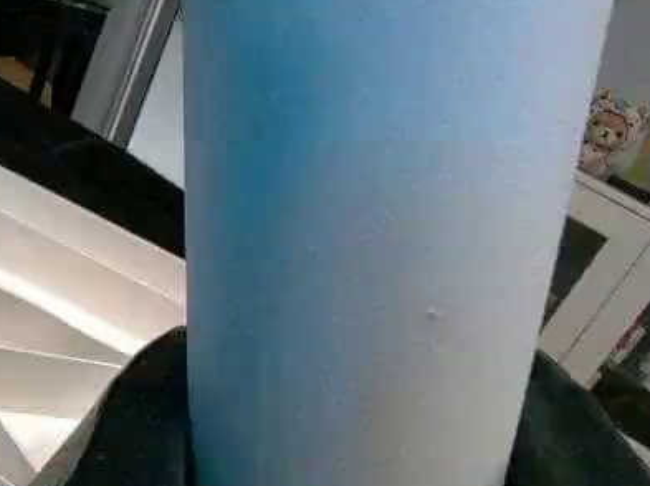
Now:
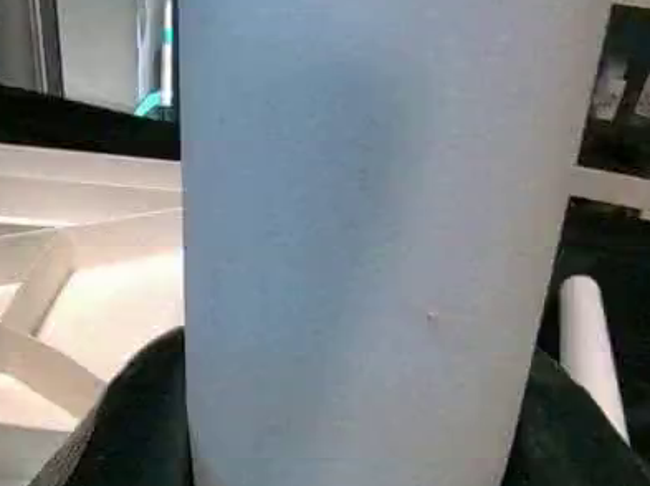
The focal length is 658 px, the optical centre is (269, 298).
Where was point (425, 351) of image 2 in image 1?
moved
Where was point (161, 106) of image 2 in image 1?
hidden
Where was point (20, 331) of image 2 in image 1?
out of view
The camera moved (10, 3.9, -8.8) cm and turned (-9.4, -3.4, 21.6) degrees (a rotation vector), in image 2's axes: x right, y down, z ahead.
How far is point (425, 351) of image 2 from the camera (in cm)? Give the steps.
Match in image 1: it moved, so can't triangulate
Depth ≈ 6.4 cm
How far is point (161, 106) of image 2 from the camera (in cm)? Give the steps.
Match in image 1: hidden, so can't triangulate
Depth ≈ 203.5 cm
